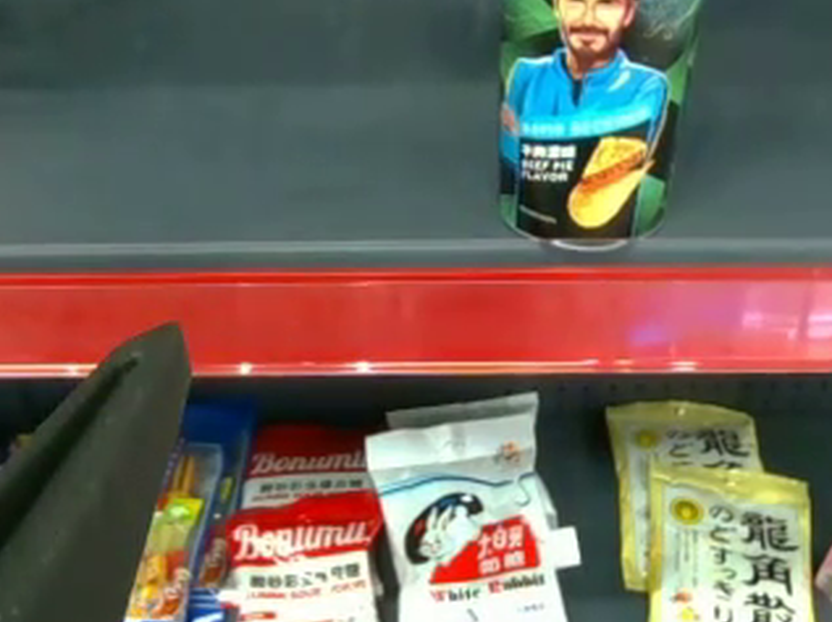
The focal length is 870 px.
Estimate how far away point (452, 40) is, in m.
0.464
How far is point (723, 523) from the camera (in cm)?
71.4
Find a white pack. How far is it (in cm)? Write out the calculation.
Position in the image: (484, 618)
Opposite edges: (396, 569), (548, 537)
Size in pixels = √((548 - 396)² + (569 - 537)²) = 155 px
Actual size ≈ 12.2 cm
Distance = focal length × actual size / size in pixels = 870 × 12.2 / 155 = 68.5 cm
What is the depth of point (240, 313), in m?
0.314
